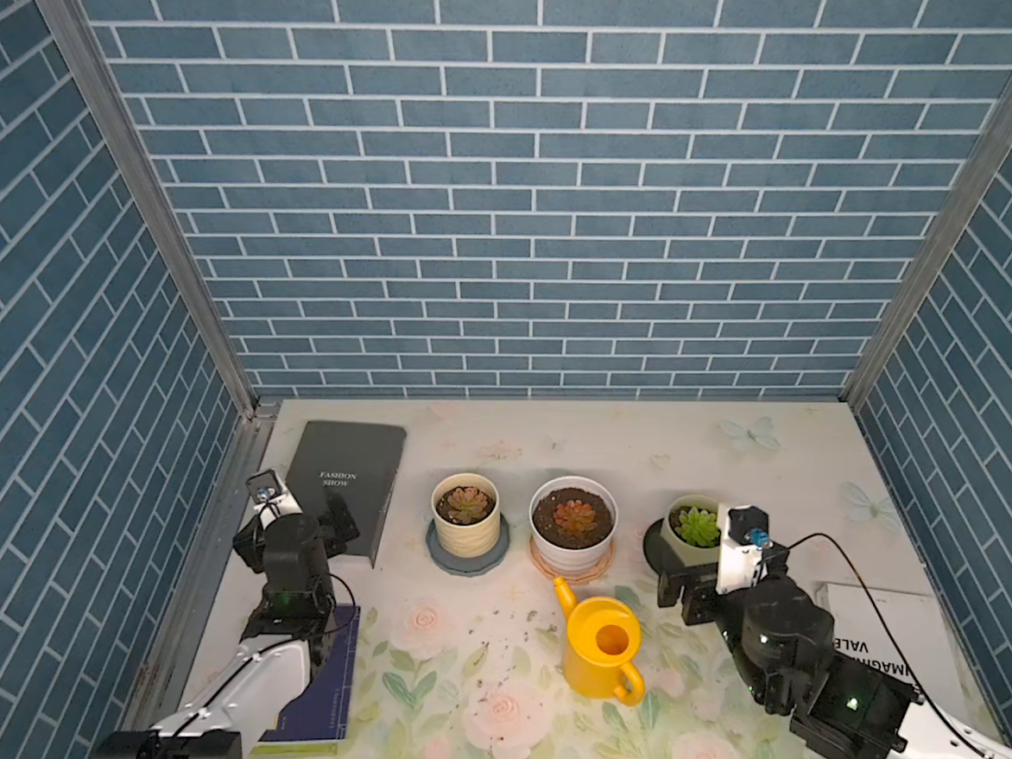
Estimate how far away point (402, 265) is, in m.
1.04
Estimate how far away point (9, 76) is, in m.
0.70
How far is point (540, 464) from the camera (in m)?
1.14
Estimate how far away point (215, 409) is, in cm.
116.8
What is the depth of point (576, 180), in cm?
93.7
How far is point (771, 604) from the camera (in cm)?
54.8
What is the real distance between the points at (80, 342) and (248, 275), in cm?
31.3
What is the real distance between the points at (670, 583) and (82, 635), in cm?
72.7
